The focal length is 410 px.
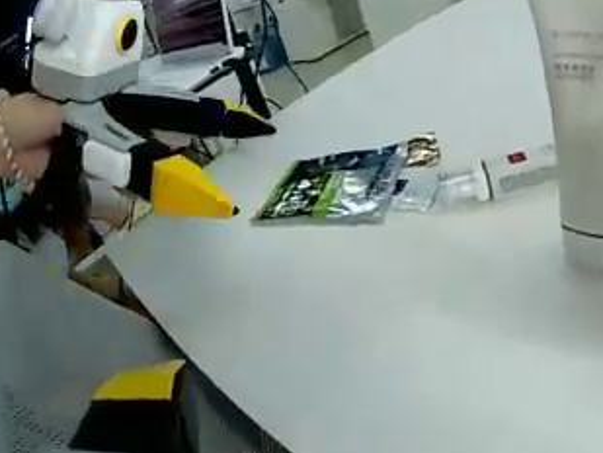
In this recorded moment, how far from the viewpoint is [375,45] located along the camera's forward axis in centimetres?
302.9

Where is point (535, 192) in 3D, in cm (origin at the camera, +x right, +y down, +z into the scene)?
(19.4, -2.7, 30.2)

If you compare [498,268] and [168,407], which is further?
[498,268]

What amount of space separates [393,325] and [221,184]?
0.363 m

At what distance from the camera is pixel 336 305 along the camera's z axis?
308mm

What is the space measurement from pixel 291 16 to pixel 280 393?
12.275 feet

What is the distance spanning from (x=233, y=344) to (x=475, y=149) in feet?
0.979

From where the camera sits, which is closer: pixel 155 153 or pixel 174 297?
pixel 155 153

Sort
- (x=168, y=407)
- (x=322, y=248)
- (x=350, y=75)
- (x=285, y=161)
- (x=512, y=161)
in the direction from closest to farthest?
1. (x=168, y=407)
2. (x=512, y=161)
3. (x=322, y=248)
4. (x=285, y=161)
5. (x=350, y=75)

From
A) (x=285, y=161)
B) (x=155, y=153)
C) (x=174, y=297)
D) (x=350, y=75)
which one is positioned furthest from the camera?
(x=350, y=75)

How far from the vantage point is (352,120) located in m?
0.557

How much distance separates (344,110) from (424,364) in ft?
1.459

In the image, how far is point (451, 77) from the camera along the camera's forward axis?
552 mm

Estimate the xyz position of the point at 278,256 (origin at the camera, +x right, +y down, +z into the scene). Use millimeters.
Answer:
(-23, 28, 386)

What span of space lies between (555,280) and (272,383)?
8.16 inches

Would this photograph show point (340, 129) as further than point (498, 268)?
Yes

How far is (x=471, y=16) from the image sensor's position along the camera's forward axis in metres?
0.790

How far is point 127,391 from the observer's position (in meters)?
0.095

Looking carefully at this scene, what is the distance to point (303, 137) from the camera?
0.573 meters

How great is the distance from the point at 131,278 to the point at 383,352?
338mm

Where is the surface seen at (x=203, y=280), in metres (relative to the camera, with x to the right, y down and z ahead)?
(-0.100, 0.054, 0.407)

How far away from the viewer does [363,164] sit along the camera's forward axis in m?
0.441

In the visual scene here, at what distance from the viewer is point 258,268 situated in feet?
1.259
